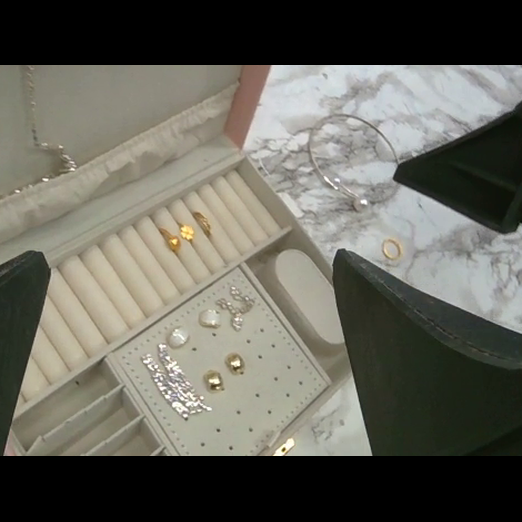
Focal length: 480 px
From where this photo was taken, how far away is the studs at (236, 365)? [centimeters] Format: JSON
{"answer_cm": 30}
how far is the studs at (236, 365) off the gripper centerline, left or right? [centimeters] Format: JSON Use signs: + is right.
{"right_cm": 2}
